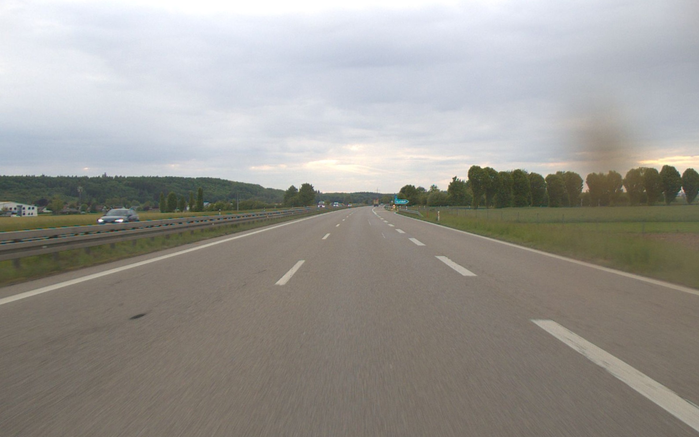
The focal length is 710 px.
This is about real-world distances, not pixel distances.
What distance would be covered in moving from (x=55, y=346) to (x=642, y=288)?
10.2 meters

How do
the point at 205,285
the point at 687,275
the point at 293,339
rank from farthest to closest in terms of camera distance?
the point at 687,275
the point at 205,285
the point at 293,339

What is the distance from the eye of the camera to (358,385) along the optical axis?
6.12 m

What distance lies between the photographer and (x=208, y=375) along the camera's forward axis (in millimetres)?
6478

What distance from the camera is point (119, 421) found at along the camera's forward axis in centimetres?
512

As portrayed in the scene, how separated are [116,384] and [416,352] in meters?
2.99

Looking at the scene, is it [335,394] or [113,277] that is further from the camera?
[113,277]

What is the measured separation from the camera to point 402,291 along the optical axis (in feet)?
41.6

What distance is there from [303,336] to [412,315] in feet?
6.85

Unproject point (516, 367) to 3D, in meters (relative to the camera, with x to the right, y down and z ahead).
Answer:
(1.61, 1.36, 6.82)

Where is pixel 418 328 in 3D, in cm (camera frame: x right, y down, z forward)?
(85, 130, 887)

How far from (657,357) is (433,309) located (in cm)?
369

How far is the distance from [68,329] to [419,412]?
17.3ft

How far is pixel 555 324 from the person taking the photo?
9.20m

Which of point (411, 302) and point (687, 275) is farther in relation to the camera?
point (687, 275)

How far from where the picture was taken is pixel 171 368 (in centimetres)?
678

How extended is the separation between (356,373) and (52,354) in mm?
3218

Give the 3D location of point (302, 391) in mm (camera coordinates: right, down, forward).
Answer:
(-386, 1342, 5850)

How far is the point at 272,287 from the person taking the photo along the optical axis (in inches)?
522

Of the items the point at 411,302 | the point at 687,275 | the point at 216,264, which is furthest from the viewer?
the point at 216,264

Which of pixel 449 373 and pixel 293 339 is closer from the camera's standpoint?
pixel 449 373

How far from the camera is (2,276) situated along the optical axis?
14.1 m

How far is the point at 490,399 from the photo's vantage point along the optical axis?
568 cm
